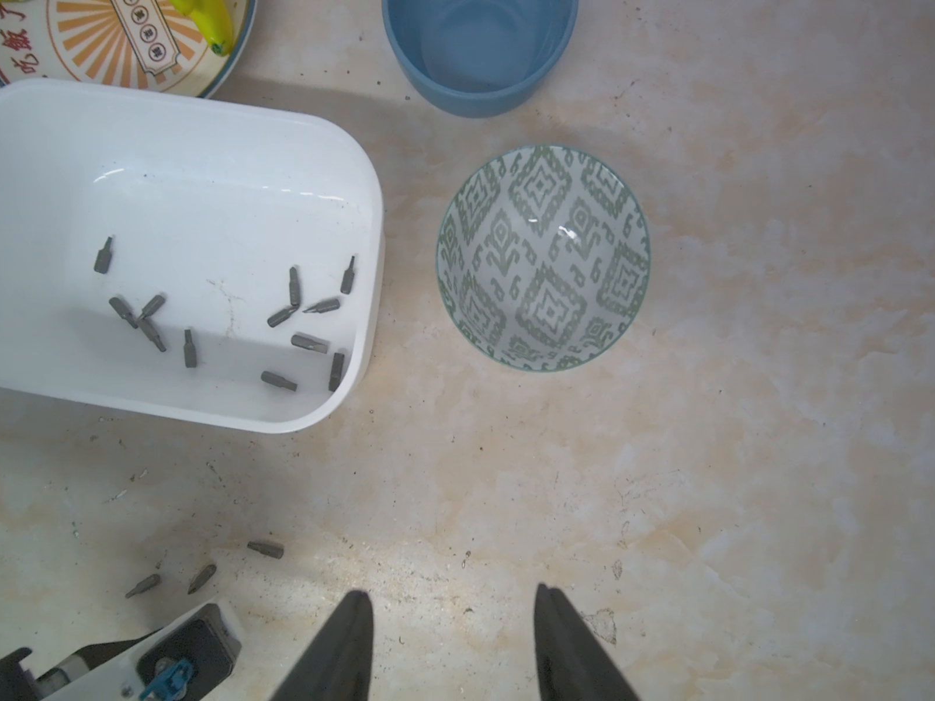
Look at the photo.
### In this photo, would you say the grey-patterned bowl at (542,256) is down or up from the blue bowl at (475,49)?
down

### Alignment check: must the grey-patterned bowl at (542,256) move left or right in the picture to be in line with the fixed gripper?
left

